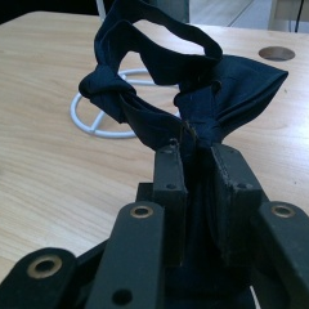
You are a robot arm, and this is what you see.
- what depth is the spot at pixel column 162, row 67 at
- About 13.7 centimeters.
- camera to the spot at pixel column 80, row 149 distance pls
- About 27.4 centimeters.
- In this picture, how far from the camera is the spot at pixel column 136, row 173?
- About 24.3 centimeters.
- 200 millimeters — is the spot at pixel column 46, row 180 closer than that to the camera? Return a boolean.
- False
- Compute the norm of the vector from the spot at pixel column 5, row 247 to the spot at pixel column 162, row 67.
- About 17.0 centimeters.
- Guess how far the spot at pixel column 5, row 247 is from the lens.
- About 20.6 centimeters.
